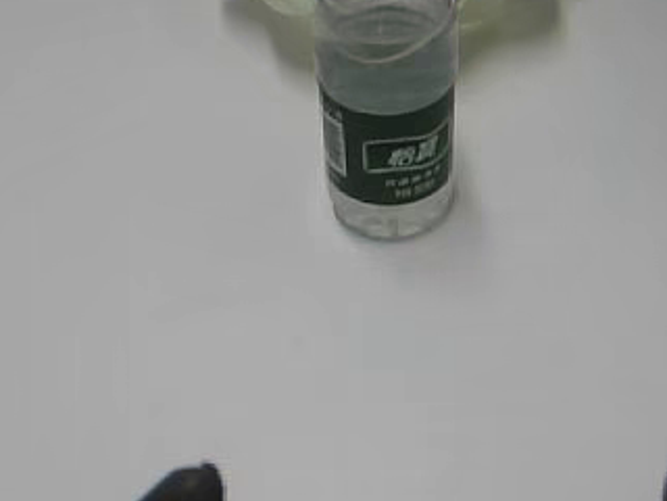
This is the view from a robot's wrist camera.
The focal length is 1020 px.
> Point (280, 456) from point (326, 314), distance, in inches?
2.8 in
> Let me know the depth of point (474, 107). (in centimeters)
52.6 cm
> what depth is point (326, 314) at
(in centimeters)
44.2 cm
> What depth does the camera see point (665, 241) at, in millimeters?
455 mm
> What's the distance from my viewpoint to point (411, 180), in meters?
0.439 m
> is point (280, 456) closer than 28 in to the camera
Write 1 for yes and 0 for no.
1
